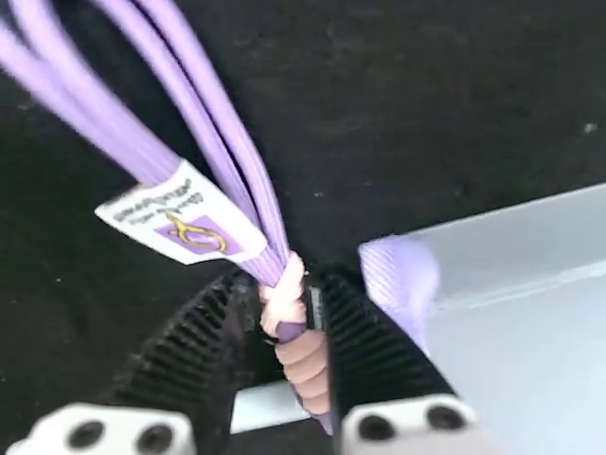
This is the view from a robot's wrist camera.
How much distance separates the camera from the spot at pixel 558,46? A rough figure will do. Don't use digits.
one hundred millimetres
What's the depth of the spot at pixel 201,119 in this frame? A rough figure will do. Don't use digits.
ninety-six millimetres
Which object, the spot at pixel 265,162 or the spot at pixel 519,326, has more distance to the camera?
the spot at pixel 519,326
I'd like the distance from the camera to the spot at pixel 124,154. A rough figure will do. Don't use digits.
eighty-seven millimetres
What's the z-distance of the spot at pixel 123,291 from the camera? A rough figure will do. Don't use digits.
one hundred thirty-three millimetres
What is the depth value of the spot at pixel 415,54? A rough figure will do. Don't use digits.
one hundred one millimetres
